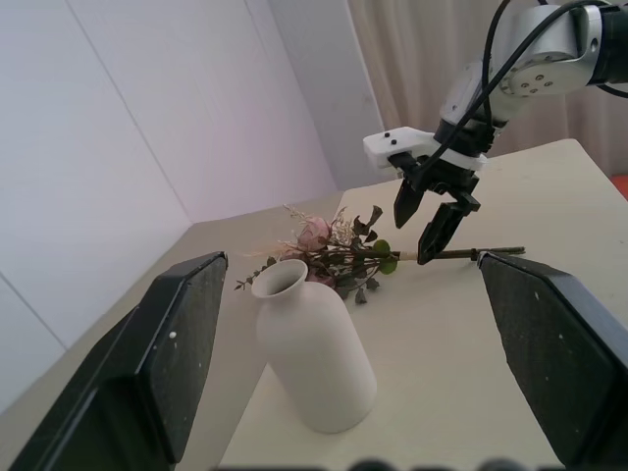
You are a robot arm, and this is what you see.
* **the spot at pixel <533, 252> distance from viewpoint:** 0.43 meters.
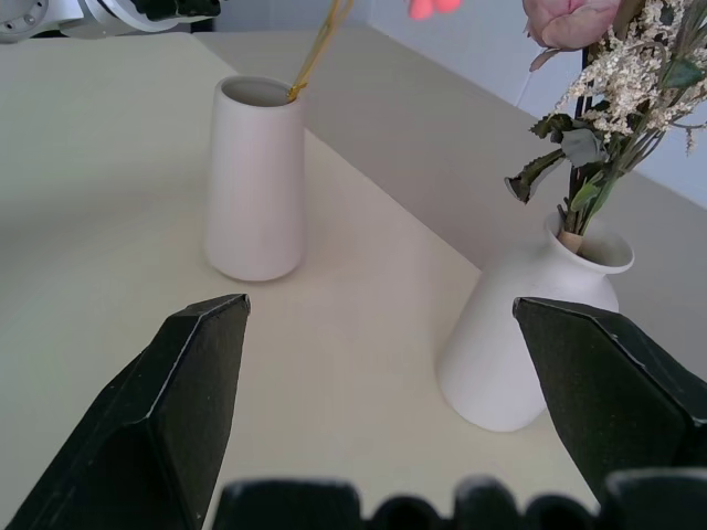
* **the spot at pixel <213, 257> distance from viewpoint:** 0.34 meters.
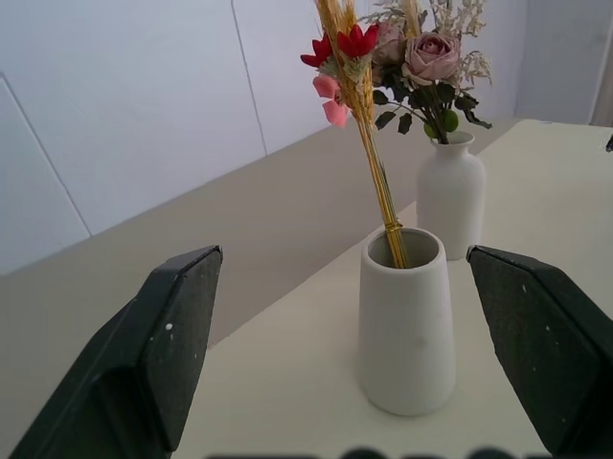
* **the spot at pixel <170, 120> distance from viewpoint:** 0.68 meters.
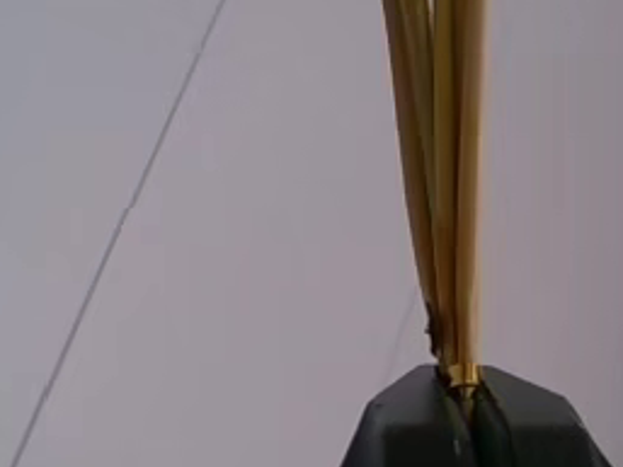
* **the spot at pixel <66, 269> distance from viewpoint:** 0.63 meters.
